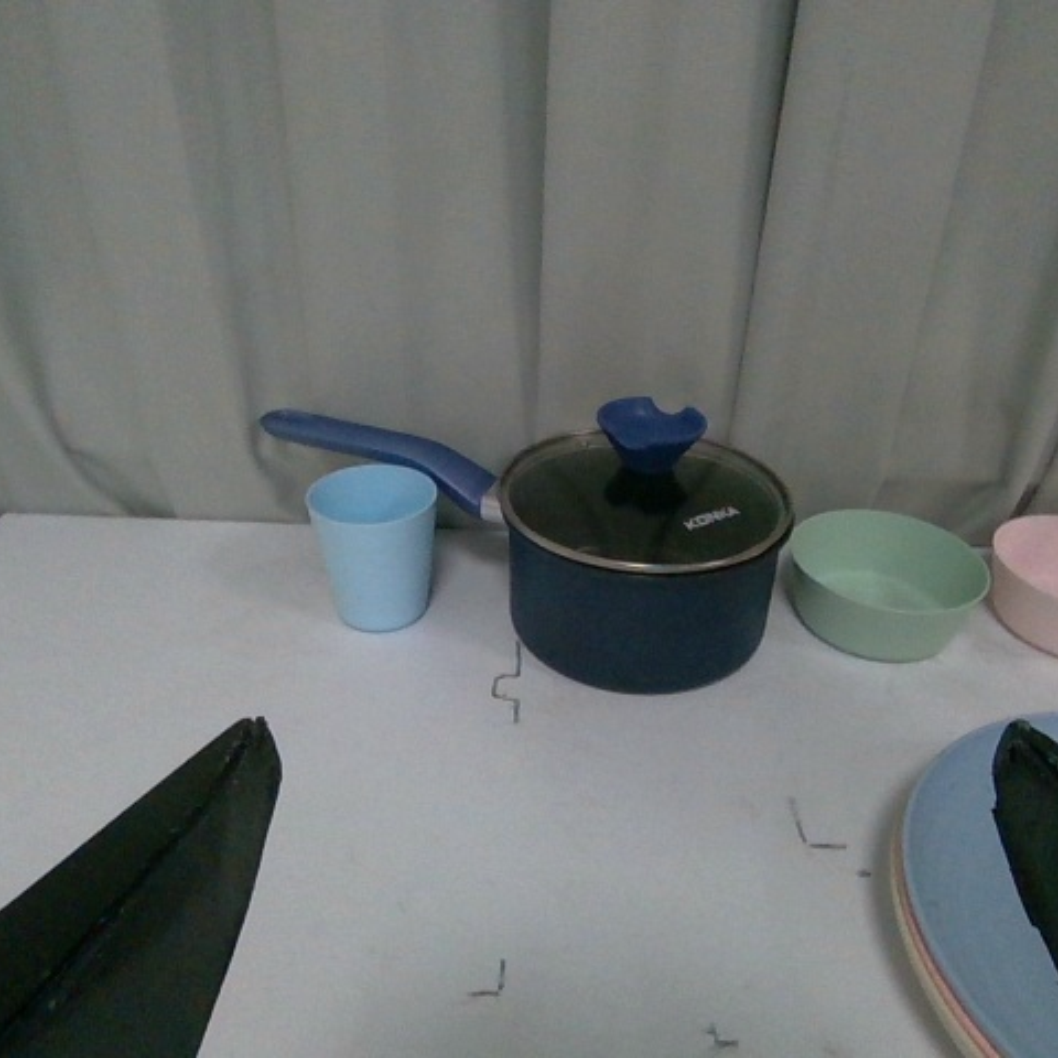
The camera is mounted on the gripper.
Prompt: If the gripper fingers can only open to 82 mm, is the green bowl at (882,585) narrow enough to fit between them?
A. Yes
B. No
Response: B

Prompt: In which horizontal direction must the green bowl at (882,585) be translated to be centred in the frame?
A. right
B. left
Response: B

